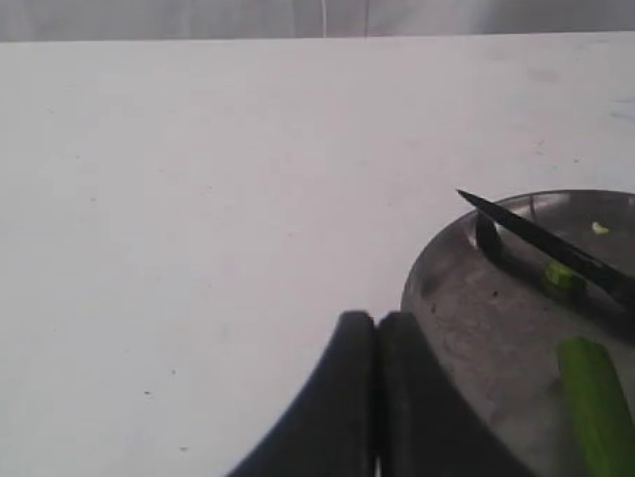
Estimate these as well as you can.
What's the depth to the spot at pixel (62,310) (cm)?
36.8 centimetres

How far off is the spot at pixel (402,347) from whoever took this picture (cm)?
10.2 centimetres

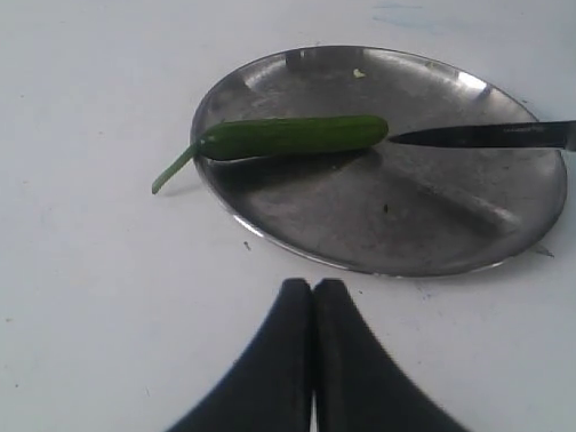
What's the depth to the spot at pixel (285,365) (cm)?
8.5 centimetres

How far off is the spot at pixel (356,388) from whoever took this picture (cm)?
7.9 centimetres

